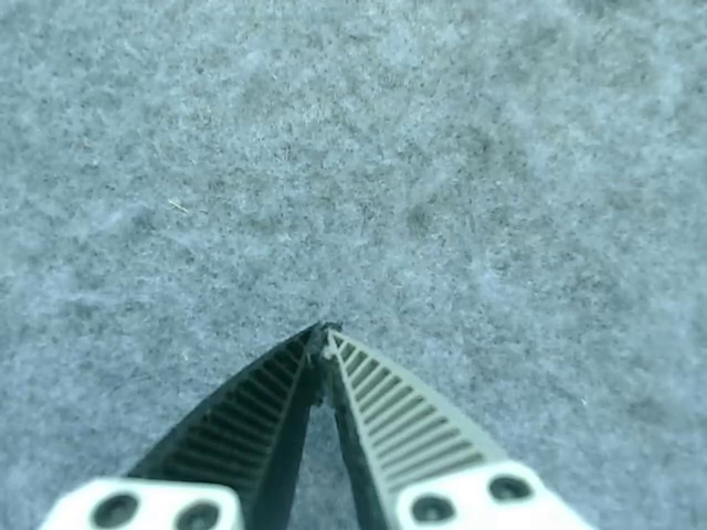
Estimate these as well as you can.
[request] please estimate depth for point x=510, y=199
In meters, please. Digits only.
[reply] 0.14
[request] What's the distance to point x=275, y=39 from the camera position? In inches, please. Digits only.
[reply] 6
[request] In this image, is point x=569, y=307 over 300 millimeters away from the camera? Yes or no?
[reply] No.
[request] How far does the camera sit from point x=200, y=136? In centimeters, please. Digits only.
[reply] 14
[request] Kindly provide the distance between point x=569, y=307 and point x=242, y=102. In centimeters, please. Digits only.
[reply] 11
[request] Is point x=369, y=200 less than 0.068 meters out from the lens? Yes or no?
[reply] No.
